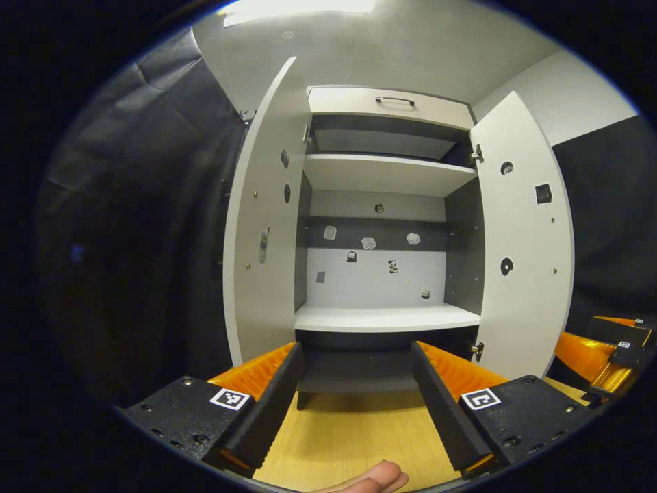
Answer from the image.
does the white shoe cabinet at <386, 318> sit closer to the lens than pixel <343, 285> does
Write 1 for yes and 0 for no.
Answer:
1
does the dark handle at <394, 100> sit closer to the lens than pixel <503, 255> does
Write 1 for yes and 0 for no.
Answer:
0
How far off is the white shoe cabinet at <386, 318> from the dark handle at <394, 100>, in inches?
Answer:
The distance is about 27.0 inches.
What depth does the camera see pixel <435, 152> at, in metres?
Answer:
Approximately 0.646 metres.
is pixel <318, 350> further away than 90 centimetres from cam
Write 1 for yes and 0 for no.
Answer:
0
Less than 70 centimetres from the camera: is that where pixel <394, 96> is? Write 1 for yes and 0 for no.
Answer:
1
